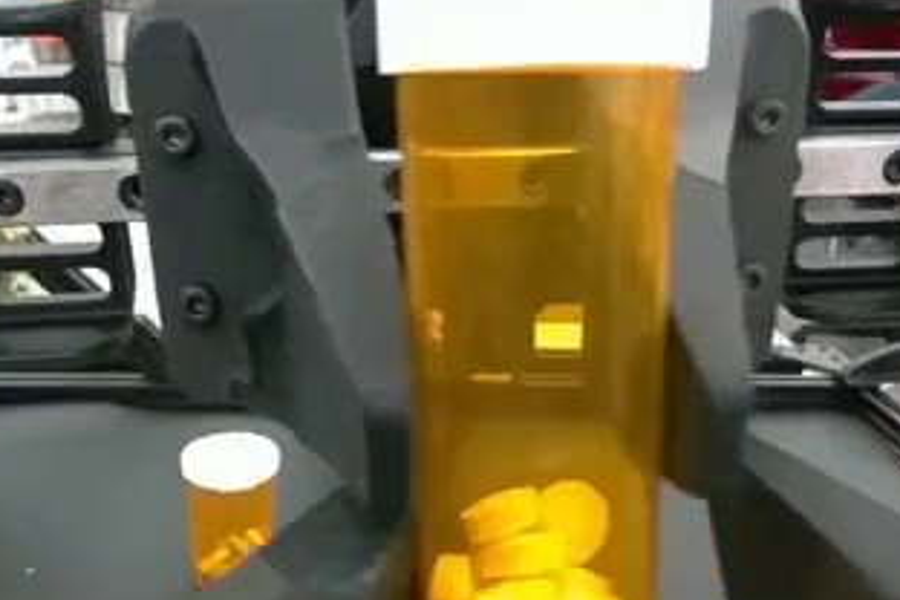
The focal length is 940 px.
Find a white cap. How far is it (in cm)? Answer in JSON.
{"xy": [526, 15], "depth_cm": 7.2}
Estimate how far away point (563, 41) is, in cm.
7.2
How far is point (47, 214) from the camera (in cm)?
14.0
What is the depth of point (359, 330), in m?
0.086
